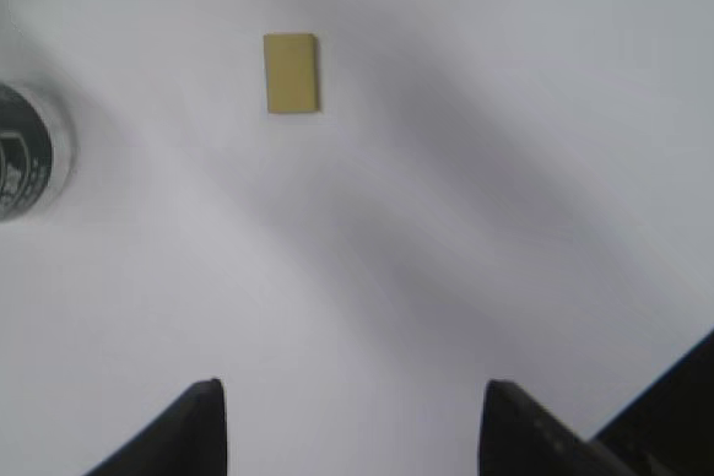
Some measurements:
- If you were moving the bottle @ (9,134) instead, would you move it left or right, as the camera sees it, to put it dead centre?
- Right.
- Would shifting the bottle @ (9,134) a little to the left in the picture bring it closer to the small mustard-yellow rectangular eraser block @ (290,52) there?
- No.
